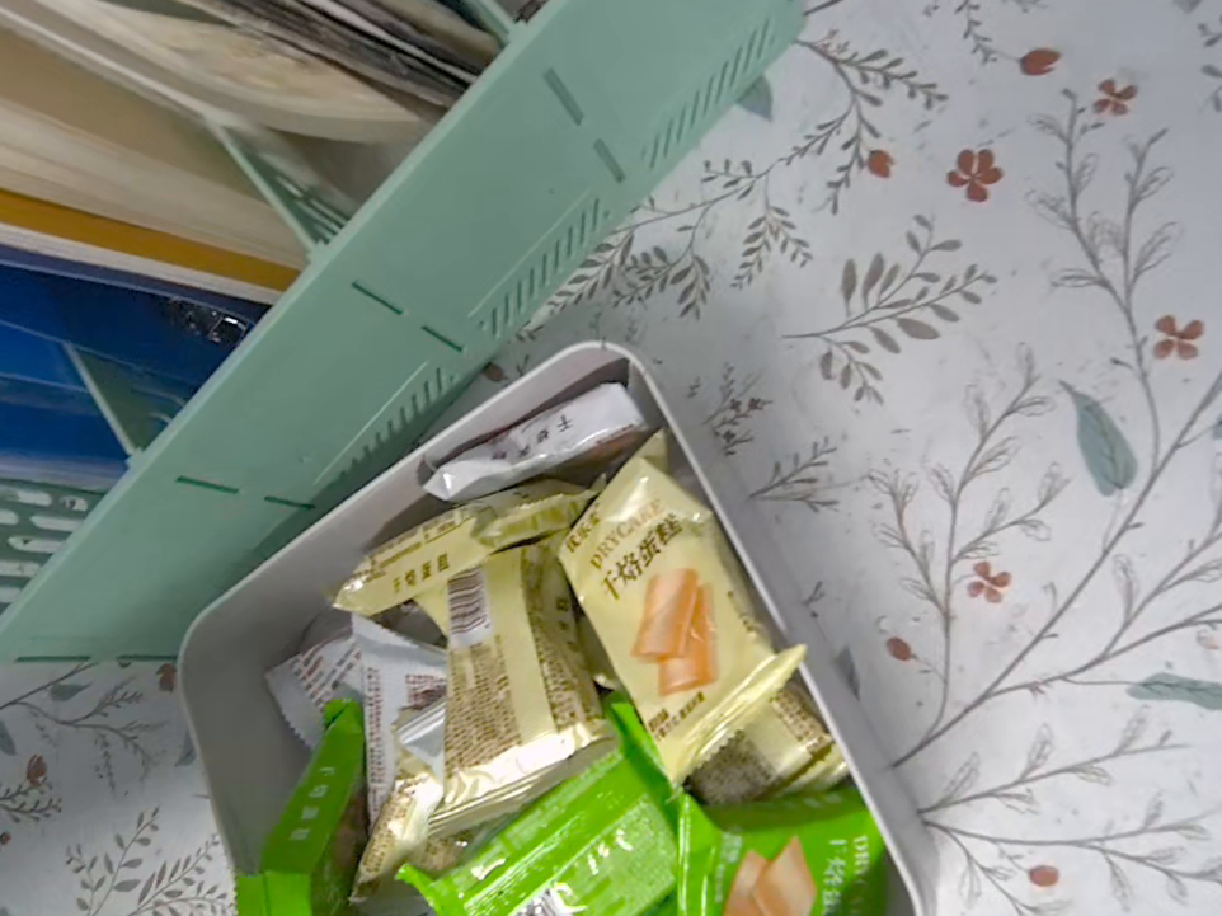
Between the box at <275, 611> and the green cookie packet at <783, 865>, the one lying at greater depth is the box.
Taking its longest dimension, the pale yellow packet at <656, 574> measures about 7.5 centimeters.
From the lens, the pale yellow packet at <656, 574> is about 24.5 centimeters away.
